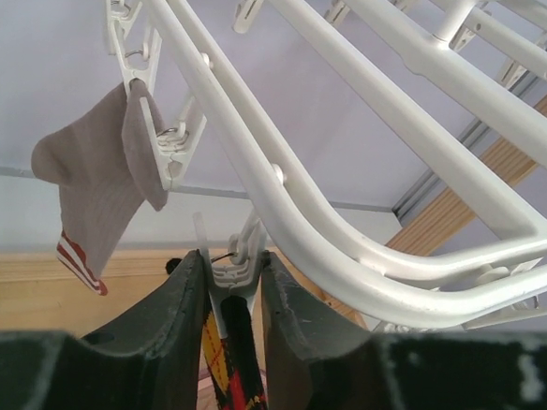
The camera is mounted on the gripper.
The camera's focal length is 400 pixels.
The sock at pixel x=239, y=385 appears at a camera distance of 12.8 cm.
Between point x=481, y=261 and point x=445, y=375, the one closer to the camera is point x=445, y=375.
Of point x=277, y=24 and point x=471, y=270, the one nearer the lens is point x=471, y=270.
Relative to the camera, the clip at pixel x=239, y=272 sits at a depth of 13.9 cm.
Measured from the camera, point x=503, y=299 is 12.4 cm away.
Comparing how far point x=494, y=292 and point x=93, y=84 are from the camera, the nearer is point x=494, y=292.
